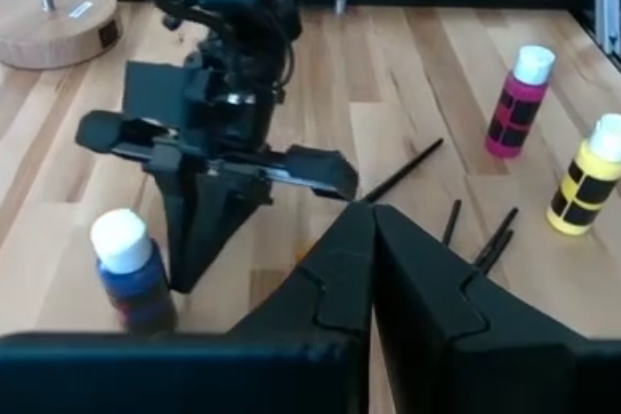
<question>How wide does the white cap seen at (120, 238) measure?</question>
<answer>Approx. 0.026 m</answer>
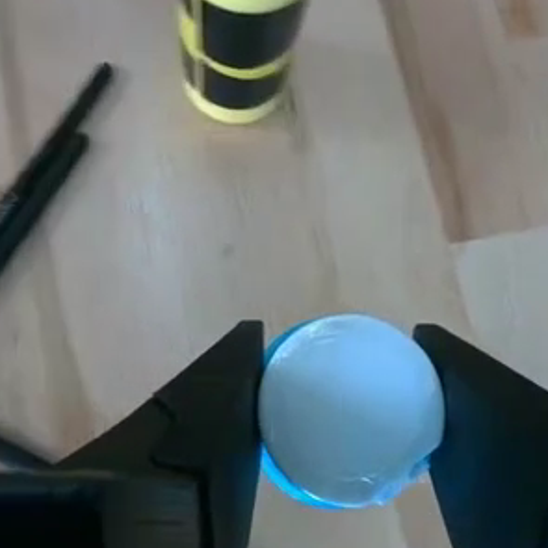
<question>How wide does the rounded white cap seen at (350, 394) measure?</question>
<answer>Approx. 0.027 m</answer>
